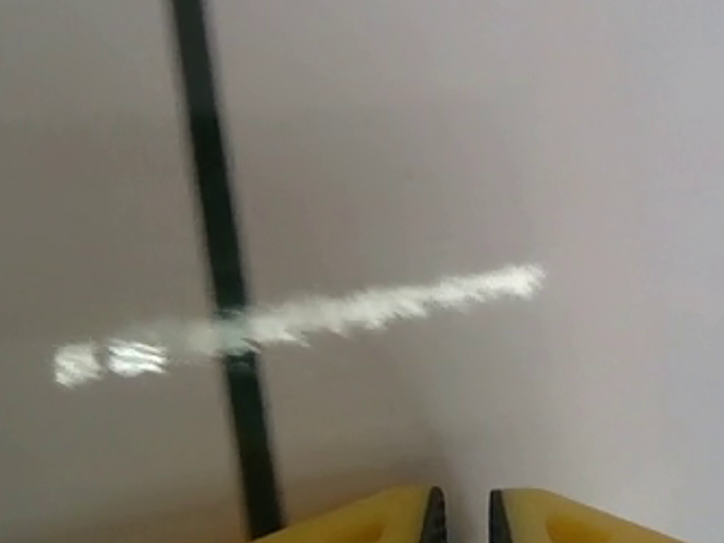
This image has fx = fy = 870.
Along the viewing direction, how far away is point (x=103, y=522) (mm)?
About 84 millimetres.

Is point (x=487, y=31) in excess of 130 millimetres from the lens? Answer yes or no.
No.

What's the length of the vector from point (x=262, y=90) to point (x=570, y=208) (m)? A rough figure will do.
About 0.04 metres.

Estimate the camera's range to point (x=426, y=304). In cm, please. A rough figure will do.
About 10 centimetres.

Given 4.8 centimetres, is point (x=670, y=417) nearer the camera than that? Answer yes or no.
No.

